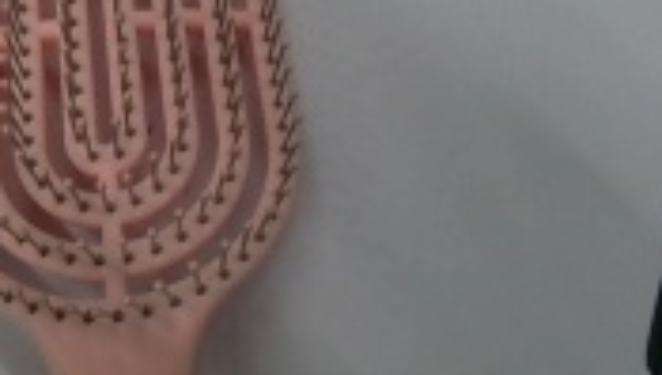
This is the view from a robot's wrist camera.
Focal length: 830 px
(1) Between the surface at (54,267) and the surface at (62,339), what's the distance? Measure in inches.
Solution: 0.5 inches
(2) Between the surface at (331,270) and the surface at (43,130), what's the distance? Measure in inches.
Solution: 2.4 inches
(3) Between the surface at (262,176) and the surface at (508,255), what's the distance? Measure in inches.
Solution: 2.0 inches
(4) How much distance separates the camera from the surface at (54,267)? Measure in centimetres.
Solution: 13.7 centimetres
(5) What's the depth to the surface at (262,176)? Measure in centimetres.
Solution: 15.4 centimetres
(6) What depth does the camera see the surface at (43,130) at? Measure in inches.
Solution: 5.7 inches
